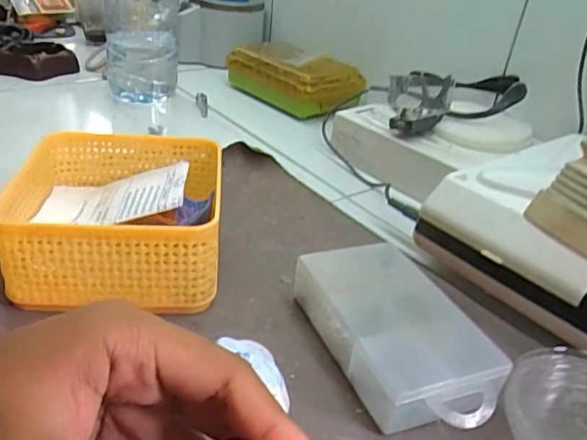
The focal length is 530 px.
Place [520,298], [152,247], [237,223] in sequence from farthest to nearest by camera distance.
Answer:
[237,223] → [520,298] → [152,247]

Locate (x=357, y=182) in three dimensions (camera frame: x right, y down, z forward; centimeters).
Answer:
(6.1, -3.6, 51.7)

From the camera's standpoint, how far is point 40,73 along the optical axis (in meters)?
0.668

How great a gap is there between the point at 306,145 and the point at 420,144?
0.444ft

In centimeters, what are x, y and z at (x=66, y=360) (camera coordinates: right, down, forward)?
(-6.8, 4.2, 15.6)

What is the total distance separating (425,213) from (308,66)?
1.050ft

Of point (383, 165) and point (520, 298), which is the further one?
point (383, 165)

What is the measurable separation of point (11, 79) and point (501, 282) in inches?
24.82

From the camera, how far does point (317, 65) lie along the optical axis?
2.125ft

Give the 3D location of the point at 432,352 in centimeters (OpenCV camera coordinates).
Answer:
(7.3, 7.0, 28.6)

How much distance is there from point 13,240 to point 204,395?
177mm

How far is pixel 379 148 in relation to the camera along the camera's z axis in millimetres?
515

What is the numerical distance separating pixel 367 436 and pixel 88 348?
0.536 ft

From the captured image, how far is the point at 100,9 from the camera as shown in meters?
0.834

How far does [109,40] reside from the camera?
2.044 ft

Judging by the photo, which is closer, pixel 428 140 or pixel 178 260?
pixel 178 260

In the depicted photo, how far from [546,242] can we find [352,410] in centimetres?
15.8

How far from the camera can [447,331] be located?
0.972 ft

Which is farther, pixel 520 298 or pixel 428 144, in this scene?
pixel 428 144

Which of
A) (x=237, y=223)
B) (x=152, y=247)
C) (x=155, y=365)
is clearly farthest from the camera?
(x=237, y=223)

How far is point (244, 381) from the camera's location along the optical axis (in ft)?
0.555

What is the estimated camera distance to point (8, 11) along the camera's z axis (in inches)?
34.21

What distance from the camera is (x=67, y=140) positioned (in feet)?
1.266
